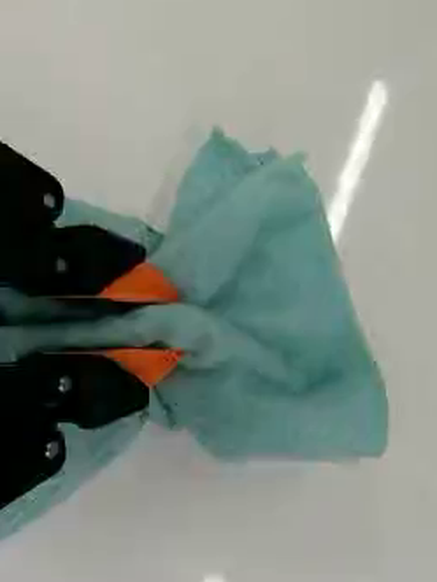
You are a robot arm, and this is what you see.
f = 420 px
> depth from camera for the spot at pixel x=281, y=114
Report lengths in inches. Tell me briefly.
The spot at pixel x=281, y=114 sits 9.8 inches from the camera.
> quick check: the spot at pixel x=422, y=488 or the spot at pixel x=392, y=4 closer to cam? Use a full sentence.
In this photo, of the spot at pixel x=422, y=488 and the spot at pixel x=392, y=4, the one closer to the camera is the spot at pixel x=422, y=488.
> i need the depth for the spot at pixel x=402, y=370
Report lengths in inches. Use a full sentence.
From the lens, the spot at pixel x=402, y=370 is about 9.8 inches away.
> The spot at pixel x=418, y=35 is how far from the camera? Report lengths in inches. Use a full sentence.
The spot at pixel x=418, y=35 has a depth from the camera of 11.2 inches.
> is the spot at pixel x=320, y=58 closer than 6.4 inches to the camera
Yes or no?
no
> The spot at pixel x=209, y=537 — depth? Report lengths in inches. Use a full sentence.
From the look of it, the spot at pixel x=209, y=537 is 8.2 inches from the camera.
